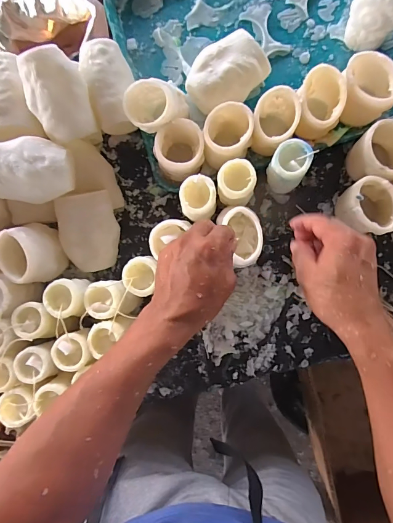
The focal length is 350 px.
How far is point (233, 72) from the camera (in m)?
0.490
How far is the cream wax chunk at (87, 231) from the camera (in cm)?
52.8
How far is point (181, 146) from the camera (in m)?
0.468
